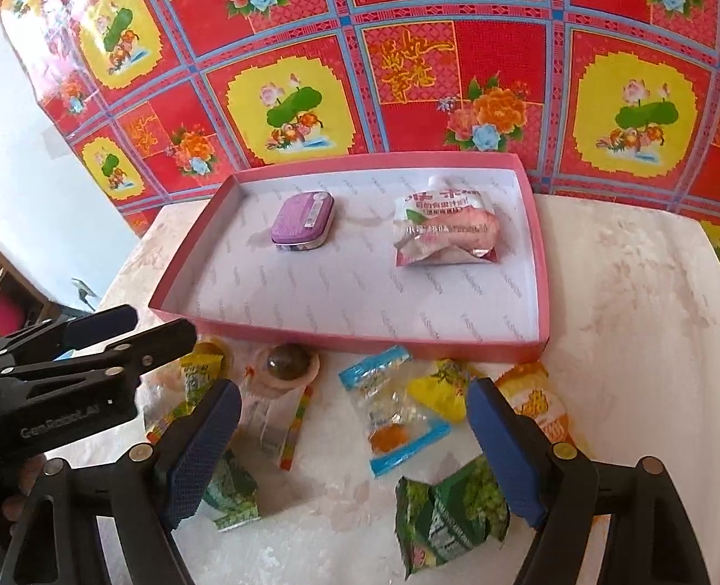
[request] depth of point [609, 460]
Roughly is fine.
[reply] 13 cm
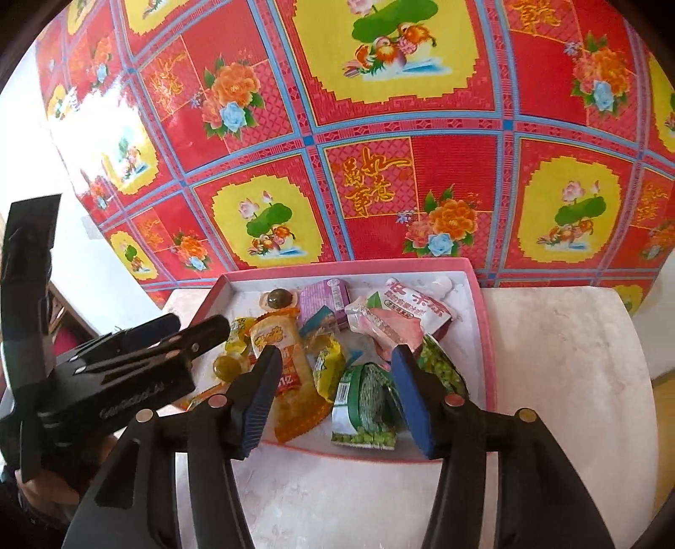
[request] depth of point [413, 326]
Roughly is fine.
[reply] 18 cm
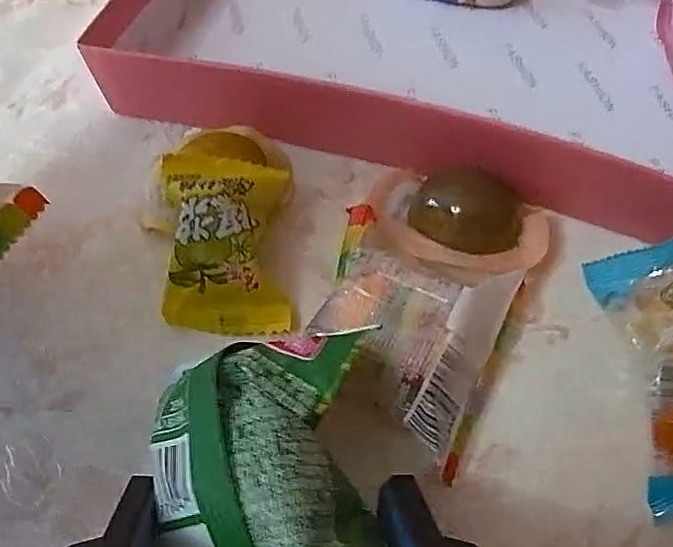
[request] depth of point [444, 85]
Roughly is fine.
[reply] 18 cm
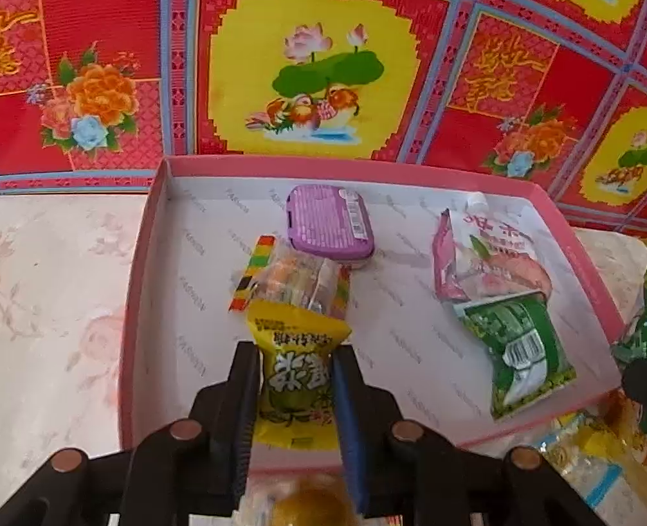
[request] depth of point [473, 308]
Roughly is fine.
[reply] 20 cm
